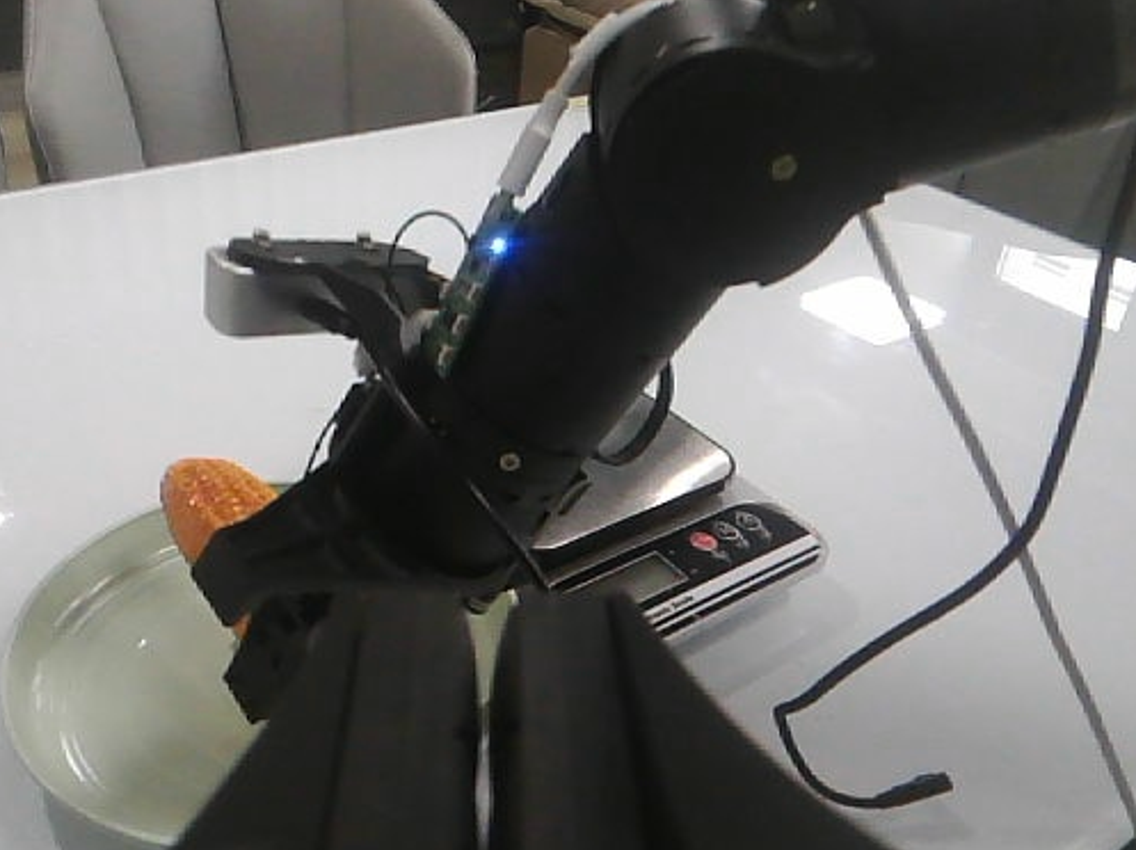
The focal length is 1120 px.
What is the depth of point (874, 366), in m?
0.70
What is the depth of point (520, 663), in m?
0.10
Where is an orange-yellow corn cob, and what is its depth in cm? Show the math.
Position in the image: (206, 492)
Opposite edges: (169, 524), (241, 467)
Apparent size = √((241 − 169)² + (524 − 467)²) = 92 px
Real size ≈ 3.5 cm
Distance from the camera = focal length × real size ÷ apparent size = 1120 × 3.5 ÷ 92 = 42.6 cm
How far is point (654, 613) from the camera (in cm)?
46.7
